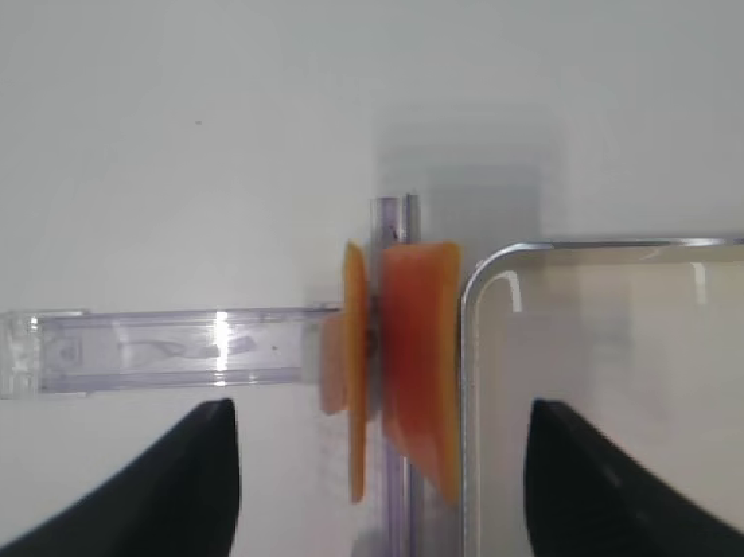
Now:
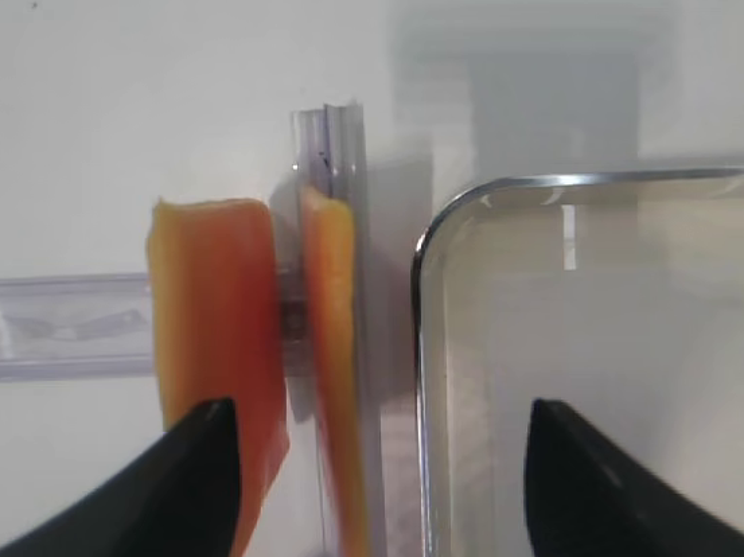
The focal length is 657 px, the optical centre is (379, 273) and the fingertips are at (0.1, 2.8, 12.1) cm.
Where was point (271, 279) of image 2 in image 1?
[364, 312]
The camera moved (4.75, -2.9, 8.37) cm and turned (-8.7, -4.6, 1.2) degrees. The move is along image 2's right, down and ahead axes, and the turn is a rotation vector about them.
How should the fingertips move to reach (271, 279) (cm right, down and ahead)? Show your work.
Match in image 1: (364, 312)
Lens distortion: small
With the camera's turn undone = (364, 312) rotated by (8.7, 4.6, -1.2) degrees = (417, 212)
Disparity in x = 417 - 271 = 146 px
Pixels from centre = 417 - 379 = 38 px
Depth = (focal length * move right - pixels from centre * move ahead) / disparity = (657 * 4.75 - 38 * 8.37) / 146 = (3120.75 - 318.06) / 146 = 2802.69 / 146 = 19.2 cm
Right of the camera = (x - centre x) * depth / focal length = (271 - 379) * 19.2 / 657 = -3.2 cm
Down from the camera = (y - centre y) * depth / focal length = (279 - 273) * 19.2 / 657 = 0.2 cm
Offset = (right, down, depth) - fingertips = (-3.2, 0.2, 19.2) - (0.1, 2.8, 12.1) = (-3.3, -2.6, 7.1) cm
Between the fingers? no
